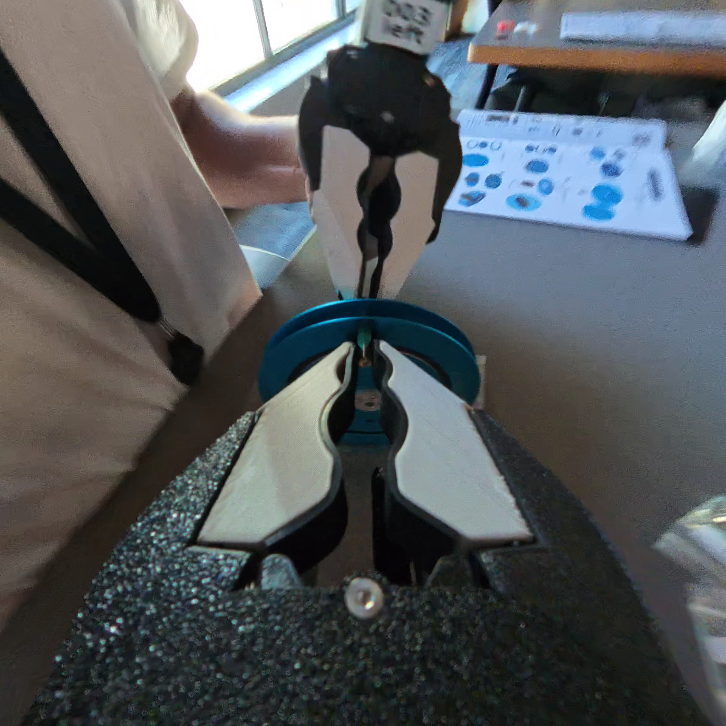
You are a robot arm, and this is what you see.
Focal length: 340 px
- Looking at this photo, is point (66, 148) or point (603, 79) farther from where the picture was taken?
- The farther one is point (603, 79).
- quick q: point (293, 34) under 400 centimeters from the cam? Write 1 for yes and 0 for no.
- 1
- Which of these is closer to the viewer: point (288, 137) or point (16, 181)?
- The nearer one is point (16, 181).
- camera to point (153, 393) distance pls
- I'd estimate 24.6 centimeters.
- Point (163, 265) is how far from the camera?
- It's 23.6 centimeters away.
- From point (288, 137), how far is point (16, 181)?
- Close to 19.3 centimeters.
